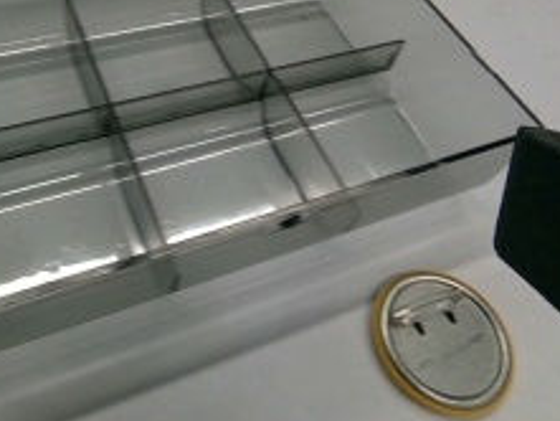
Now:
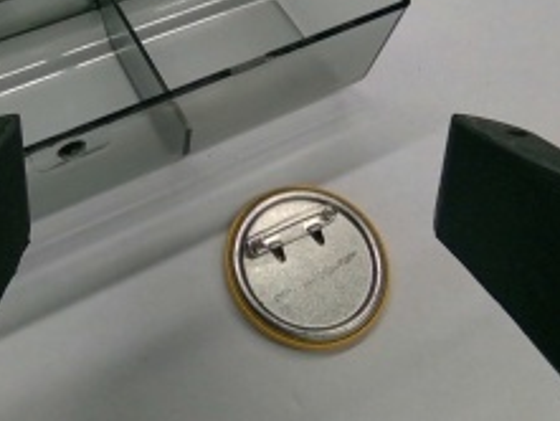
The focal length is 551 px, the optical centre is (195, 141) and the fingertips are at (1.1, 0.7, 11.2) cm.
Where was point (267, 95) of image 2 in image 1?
[408, 195]
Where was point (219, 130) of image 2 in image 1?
[367, 218]
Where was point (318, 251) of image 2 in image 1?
[452, 329]
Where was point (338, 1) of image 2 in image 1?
[468, 118]
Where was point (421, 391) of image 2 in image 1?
out of view
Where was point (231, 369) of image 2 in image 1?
out of view
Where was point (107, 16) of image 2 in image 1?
[269, 109]
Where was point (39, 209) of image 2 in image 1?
[220, 268]
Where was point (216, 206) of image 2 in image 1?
[361, 280]
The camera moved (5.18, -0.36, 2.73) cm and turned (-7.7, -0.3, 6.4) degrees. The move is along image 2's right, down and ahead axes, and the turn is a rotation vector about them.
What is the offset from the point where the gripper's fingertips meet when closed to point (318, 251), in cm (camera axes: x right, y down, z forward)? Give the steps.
In image 1: (452, 329)
Lens distortion: small
Corrected for the turn = (452, 329) rotated by (7.7, 0.3, -6.4) degrees = (462, 221)
Shift in x = 462 - 318 = 144 px
Pixels from centre = 462 - 195 = 267 px
Depth = (focal length * move right - pixels from centre * move ahead) / shift = (551 * 5.18 - 267 * 2.73) / 144 = (2854.18 - 728.91) / 144 = 2125.27 / 144 = 14.8 cm
Right of the camera = (x - centre x) * depth / focal length = (318 - 195) * 14.8 / 551 = 3.3 cm
Down from the camera = (y - centre y) * depth / focal length = (251 - 141) * 14.8 / 551 = 3.0 cm
From the fingertips = (right, down, depth) - fingertips = (3.3, 3.0, 14.8) - (1.1, 0.7, 11.2) = (2.2, 2.3, 3.6) cm
Between the fingers? no
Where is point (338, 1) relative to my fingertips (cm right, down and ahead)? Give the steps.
In image 1: (468, 118)
Lens distortion: small
Corrected for the turn = (468, 118) rotated by (7.7, 0.3, -6.4) degrees = (468, 12)
Shift in x = 468 - 338 = 130 px
Pixels from centre = 468 - 195 = 273 px
Depth = (focal length * move right - pixels from centre * move ahead) / shift = (551 * 5.18 - 273 * 2.73) / 130 = (2854.18 - 745.29) / 130 = 2108.89 / 130 = 16.2 cm
Right of the camera = (x - centre x) * depth / focal length = (338 - 195) * 16.2 / 551 = 4.2 cm
Down from the camera = (y - centre y) * depth / focal length = (1 - 141) * 16.2 / 551 = -4.1 cm
From the fingertips = (right, down, depth) - fingertips = (4.2, -4.1, 16.2) - (1.1, 0.7, 11.2) = (3.1, -4.8, 5.0) cm
Between the fingers? no
